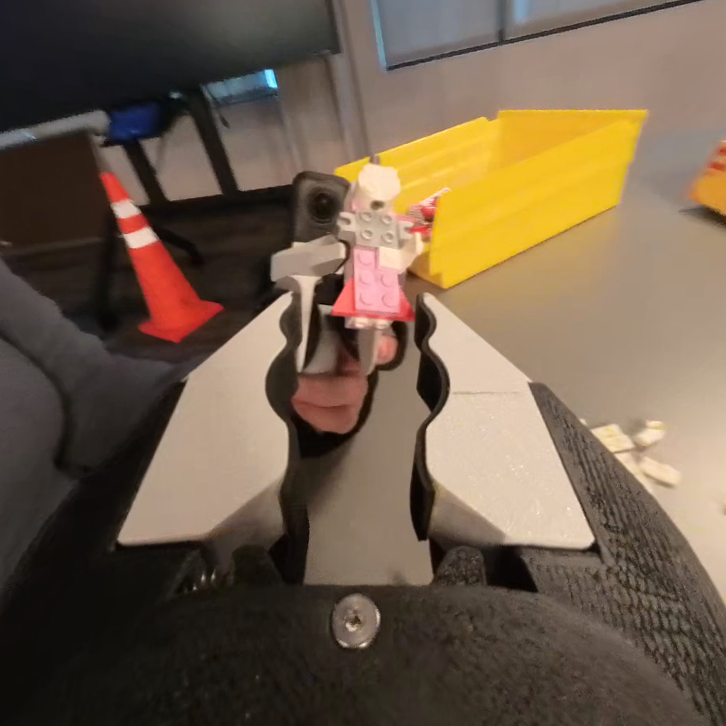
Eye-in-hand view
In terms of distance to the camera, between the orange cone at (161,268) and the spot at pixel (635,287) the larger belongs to the orange cone at (161,268).
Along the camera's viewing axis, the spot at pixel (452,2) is 225.1 cm out.
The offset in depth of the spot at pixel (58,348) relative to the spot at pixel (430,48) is -206.6 cm.
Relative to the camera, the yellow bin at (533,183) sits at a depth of 39.7 cm.
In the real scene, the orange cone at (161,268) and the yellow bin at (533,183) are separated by 174.0 cm, point to point.
